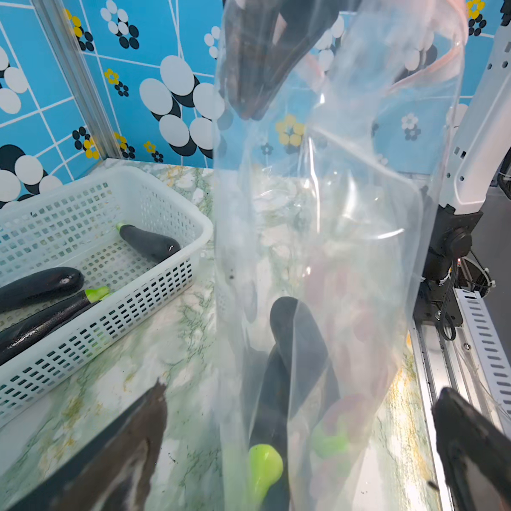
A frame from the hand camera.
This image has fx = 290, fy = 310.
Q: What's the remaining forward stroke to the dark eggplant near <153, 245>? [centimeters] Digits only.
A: 34.4
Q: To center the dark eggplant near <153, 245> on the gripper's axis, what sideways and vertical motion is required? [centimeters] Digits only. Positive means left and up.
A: 22.9, -12.6
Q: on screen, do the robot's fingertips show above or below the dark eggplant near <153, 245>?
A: below
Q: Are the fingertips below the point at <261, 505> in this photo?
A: no
